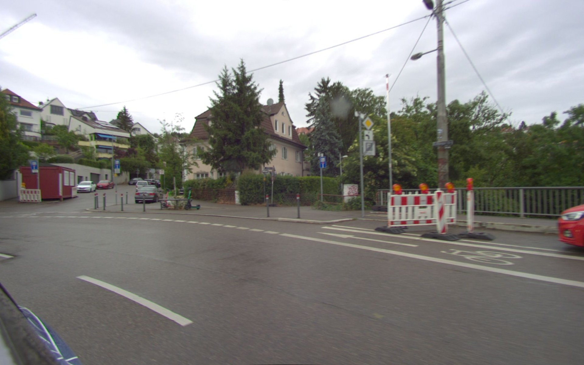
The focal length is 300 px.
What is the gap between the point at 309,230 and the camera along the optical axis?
940 cm

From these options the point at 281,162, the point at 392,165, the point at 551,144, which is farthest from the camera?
the point at 281,162

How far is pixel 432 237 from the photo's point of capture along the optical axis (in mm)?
7692

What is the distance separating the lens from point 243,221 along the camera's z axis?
11752 mm

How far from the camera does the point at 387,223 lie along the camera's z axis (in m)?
10.6

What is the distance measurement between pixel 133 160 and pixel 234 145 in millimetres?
50582

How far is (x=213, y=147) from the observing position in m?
27.8

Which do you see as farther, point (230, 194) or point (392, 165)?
point (230, 194)

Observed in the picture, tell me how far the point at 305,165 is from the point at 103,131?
5402cm

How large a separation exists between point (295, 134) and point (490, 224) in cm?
3575

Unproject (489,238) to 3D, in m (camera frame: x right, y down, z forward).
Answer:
(4.78, 1.30, 7.17)

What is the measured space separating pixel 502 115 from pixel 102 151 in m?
83.0

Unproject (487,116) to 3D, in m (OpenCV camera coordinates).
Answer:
(19.19, -6.06, 29.10)

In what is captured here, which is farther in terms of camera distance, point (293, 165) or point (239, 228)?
point (293, 165)

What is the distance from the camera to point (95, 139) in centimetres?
7226

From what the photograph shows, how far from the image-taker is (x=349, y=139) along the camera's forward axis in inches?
1796

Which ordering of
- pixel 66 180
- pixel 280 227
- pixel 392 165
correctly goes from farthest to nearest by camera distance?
pixel 66 180
pixel 392 165
pixel 280 227

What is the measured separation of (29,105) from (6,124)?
5794 cm

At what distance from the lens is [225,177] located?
2593cm

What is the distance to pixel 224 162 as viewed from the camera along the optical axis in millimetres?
27592

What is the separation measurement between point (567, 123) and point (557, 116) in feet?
3.31

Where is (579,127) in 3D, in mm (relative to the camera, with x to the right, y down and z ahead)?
(22406, -4007, 23243)
